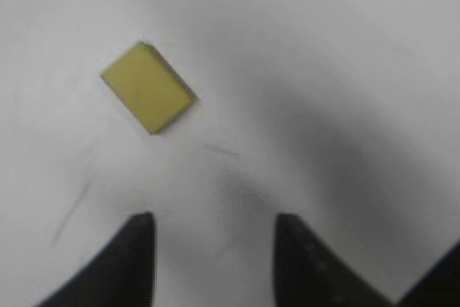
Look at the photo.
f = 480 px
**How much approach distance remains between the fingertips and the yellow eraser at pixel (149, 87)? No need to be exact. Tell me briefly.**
Around 0.08 m to go.

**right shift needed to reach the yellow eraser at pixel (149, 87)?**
No

